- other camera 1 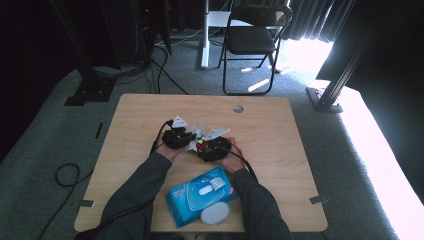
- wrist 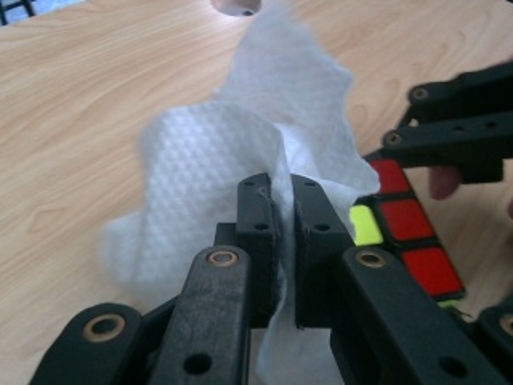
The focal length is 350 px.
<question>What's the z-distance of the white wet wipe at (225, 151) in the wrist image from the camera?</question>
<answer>Approximately 0.107 m.</answer>
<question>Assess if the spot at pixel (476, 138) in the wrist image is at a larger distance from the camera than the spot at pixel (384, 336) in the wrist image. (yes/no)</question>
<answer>Yes.</answer>
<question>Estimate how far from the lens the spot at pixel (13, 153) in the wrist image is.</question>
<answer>Approximately 0.208 m.</answer>
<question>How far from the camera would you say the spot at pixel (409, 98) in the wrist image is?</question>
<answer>Approximately 0.150 m.</answer>
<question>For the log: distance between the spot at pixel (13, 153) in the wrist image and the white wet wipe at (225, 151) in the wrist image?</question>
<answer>Approximately 0.174 m.</answer>
